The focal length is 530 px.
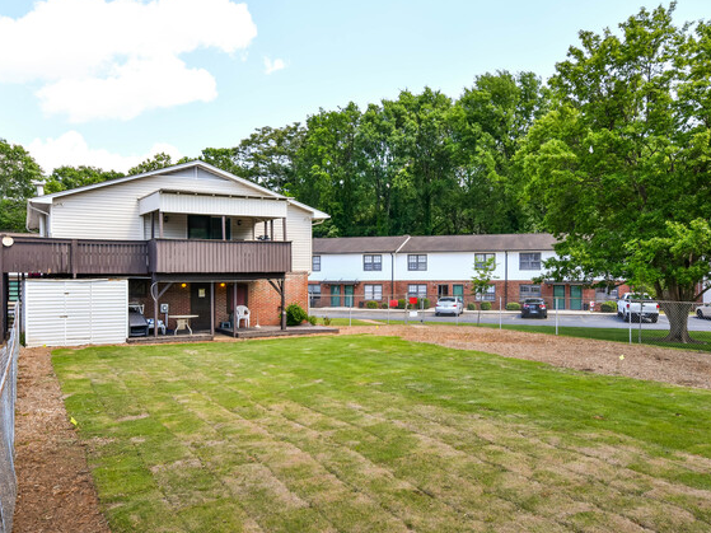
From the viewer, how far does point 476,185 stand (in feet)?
186

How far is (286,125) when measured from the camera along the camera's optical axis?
6968cm

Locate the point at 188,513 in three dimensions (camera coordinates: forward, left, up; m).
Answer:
(5.36, 1.67, -2.48)

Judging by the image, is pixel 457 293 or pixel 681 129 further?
pixel 457 293

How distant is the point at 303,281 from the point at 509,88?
4115 cm

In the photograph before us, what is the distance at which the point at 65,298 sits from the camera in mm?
17969

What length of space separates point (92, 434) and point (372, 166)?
55.5 m

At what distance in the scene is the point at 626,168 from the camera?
23.0 metres

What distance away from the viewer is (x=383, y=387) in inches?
449

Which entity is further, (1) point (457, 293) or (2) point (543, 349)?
(1) point (457, 293)

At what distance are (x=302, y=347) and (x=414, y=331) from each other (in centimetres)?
797

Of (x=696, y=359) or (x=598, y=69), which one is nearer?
(x=696, y=359)

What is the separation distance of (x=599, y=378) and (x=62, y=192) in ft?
62.0

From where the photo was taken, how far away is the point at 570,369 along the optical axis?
46.5 feet

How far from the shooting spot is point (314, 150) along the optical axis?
6242 centimetres

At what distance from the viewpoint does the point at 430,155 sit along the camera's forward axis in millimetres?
61966

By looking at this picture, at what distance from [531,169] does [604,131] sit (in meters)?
4.05

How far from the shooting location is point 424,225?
203 feet

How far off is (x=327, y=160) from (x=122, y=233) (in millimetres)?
41349

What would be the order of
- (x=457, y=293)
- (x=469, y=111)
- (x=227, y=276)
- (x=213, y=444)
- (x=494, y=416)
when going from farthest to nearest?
(x=469, y=111), (x=457, y=293), (x=227, y=276), (x=494, y=416), (x=213, y=444)

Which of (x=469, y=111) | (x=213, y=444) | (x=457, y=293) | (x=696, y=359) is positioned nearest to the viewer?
(x=213, y=444)

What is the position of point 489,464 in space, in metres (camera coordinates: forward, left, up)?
(6.63, -1.66, -2.47)

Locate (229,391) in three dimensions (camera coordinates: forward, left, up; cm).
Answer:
(1099, 259, -256)
